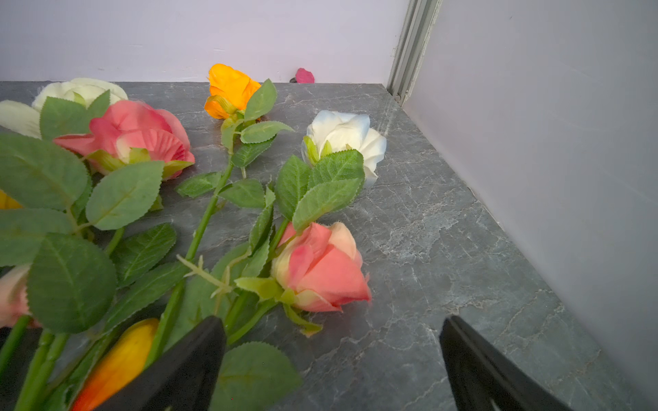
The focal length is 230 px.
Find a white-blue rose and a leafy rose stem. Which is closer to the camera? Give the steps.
White-blue rose: pixel (337, 132), depth ≈ 20.4 cm
Leafy rose stem: pixel (170, 314), depth ≈ 12.7 cm
Comparison: 12.7 < 20.4
Closer: leafy rose stem
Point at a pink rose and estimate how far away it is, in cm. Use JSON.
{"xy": [316, 267], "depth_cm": 13.5}
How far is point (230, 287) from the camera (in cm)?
13.1
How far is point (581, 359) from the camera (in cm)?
16.9
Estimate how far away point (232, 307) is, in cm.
13.3
